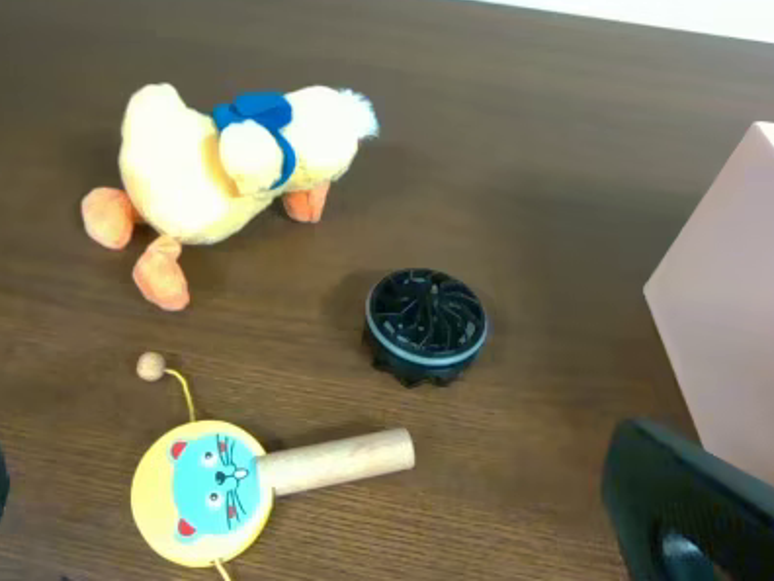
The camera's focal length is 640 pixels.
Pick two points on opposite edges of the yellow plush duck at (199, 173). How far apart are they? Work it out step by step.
Real size ≈ 13.7 cm
Edge pixels: (97, 240), (332, 88)
Size in pixels = √((332 − 97)² + (240 − 88)²) = 280 px
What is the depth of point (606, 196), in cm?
37.7
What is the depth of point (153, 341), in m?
0.277
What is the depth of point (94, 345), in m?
0.274
